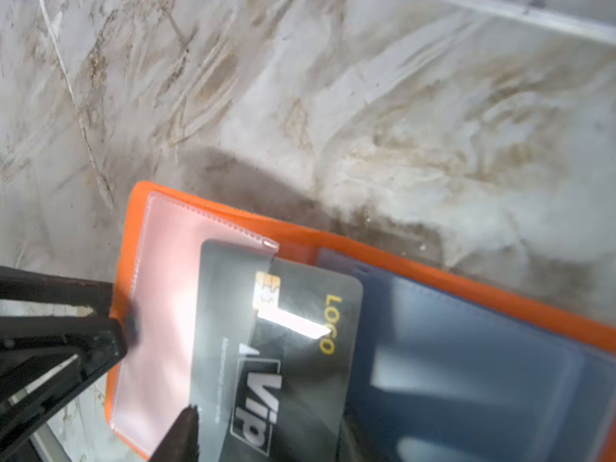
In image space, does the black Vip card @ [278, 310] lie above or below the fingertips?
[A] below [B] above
B
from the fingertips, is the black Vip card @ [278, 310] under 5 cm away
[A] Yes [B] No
A
